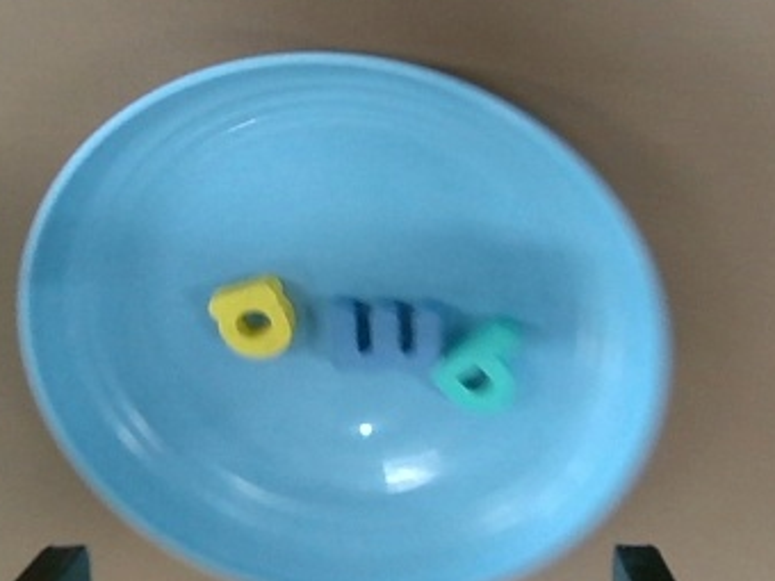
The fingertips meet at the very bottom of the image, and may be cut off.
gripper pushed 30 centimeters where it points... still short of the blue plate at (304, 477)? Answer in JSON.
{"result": false}

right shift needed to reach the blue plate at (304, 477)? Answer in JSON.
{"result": false}

